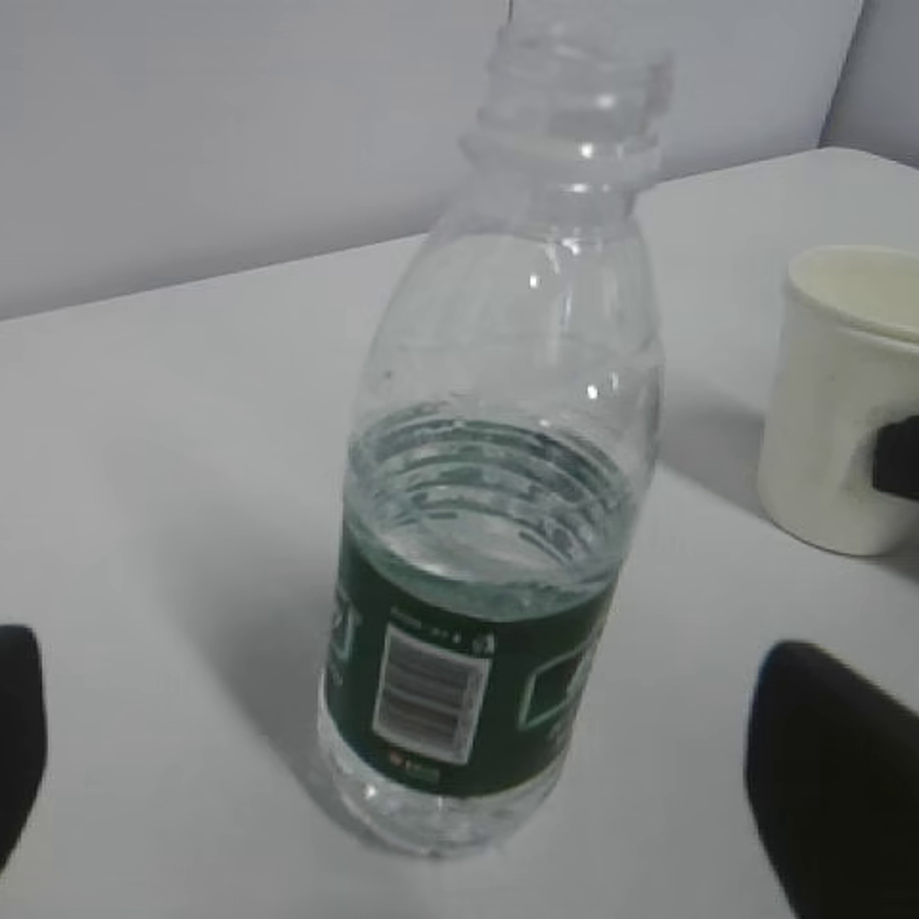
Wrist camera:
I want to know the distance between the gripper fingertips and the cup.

233 millimetres

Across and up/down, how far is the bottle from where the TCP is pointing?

right 17 millimetres, then up 13 millimetres

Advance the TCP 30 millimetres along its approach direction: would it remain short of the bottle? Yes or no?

yes

